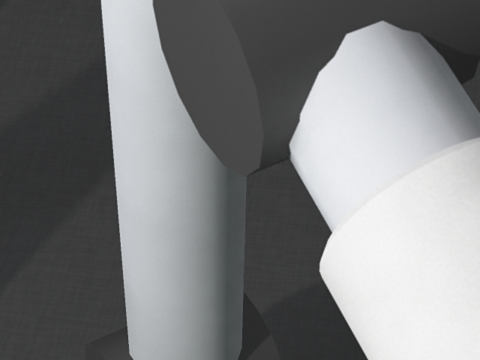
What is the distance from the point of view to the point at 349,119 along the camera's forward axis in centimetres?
40.9

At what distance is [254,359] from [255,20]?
317 mm

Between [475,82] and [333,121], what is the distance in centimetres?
64.4

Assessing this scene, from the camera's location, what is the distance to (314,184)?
1.383 ft

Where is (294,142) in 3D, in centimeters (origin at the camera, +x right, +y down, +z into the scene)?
(1.6, -1.1, 42.6)

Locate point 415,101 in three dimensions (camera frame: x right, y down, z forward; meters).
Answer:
(0.049, -0.022, 0.409)

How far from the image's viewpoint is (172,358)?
662 millimetres

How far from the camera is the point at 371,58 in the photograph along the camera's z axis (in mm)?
415

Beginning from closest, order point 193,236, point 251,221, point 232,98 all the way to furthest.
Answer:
point 232,98 → point 193,236 → point 251,221

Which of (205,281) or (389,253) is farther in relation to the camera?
(205,281)

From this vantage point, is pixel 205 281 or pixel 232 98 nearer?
pixel 232 98

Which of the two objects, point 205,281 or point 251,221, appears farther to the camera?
point 251,221

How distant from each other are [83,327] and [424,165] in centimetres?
53.5

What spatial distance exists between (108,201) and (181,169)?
0.418m

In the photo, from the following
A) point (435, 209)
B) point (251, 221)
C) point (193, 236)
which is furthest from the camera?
point (251, 221)

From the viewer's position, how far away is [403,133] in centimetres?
40.3

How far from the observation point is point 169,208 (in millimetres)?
577

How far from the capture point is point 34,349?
884 mm

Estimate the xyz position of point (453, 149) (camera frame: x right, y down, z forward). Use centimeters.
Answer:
(5.7, -0.8, 39.1)

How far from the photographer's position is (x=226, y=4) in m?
0.409

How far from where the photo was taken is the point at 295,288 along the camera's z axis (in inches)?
35.84

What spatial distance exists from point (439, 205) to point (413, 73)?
0.047 m
